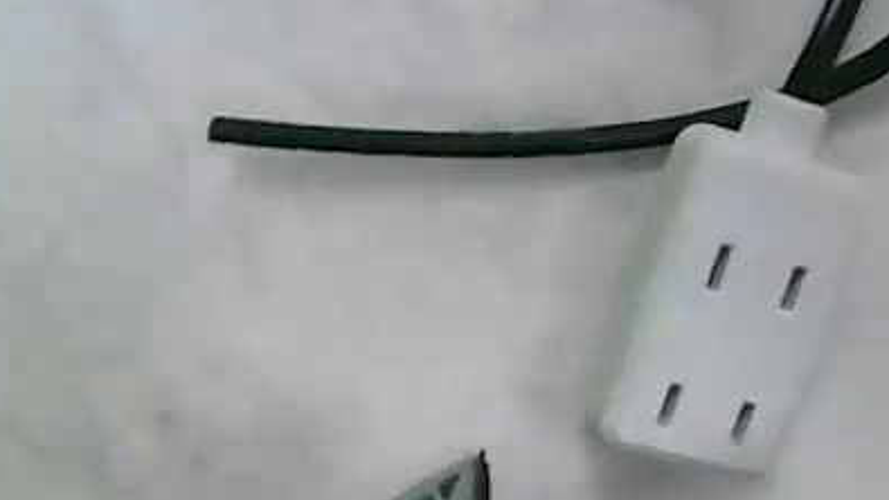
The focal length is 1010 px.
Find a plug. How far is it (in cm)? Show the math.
Pixel: (752, 224)
Opposite edges: (681, 457), (791, 100)
Apparent size = sqrt((791 - 681)^2 + (457 - 100)^2) = 374 px
Real size: about 6.0 cm
Depth = focal length * real size / apparent size = 1010 * 6.0 / 374 = 16.2 cm
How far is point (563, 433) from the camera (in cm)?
18.0
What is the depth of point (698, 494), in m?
0.18
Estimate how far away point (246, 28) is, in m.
0.18
